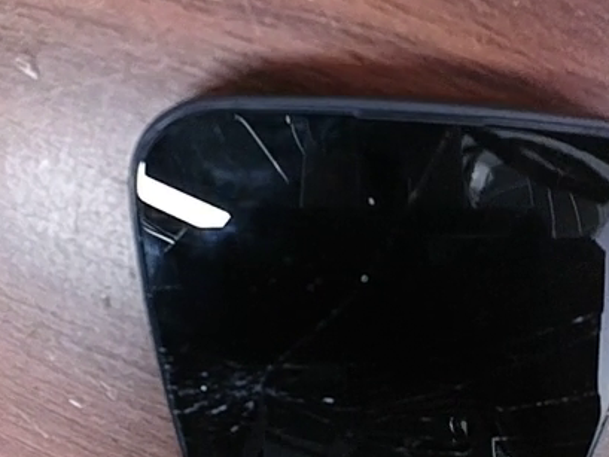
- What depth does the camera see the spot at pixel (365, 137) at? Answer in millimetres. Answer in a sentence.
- That's 60mm.
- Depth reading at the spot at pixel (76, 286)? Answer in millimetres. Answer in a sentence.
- It's roughly 78mm from the lens.
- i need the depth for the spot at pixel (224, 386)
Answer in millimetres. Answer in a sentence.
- It's about 75mm away.
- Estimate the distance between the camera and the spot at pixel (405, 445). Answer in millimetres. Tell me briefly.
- Close to 76mm.
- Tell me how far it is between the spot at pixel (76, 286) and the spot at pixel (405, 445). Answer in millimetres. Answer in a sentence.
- The distance is about 60mm.
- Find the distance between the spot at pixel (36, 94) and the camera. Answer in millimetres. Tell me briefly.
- Depth: 67mm.
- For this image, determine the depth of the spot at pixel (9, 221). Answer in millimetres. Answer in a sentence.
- The camera is 75mm from the spot at pixel (9, 221).
